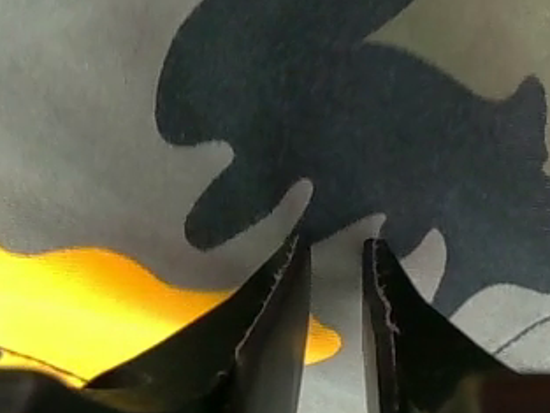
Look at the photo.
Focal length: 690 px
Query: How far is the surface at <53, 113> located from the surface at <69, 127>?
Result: 0.004 m
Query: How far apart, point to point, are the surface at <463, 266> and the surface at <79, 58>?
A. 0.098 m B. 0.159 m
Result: A
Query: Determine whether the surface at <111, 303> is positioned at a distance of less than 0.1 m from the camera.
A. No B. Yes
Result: A
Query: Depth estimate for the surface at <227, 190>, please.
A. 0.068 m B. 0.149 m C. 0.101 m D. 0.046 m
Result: B
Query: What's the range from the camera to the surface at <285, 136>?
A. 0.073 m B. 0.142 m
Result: B
